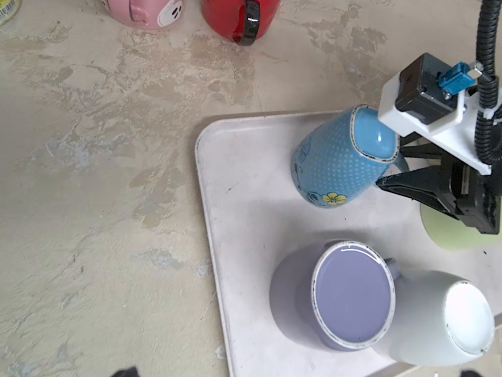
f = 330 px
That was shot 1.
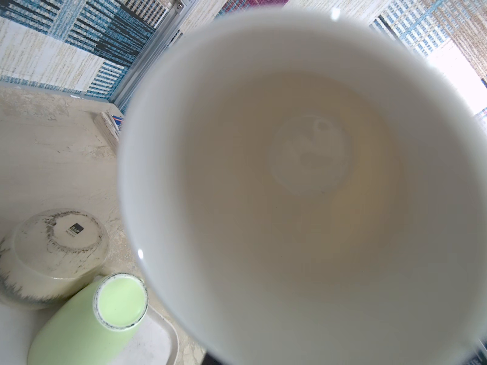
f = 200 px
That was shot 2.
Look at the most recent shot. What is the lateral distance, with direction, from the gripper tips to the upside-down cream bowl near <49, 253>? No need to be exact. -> 21 centimeters left
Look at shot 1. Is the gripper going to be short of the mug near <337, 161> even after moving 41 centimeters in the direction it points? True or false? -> false
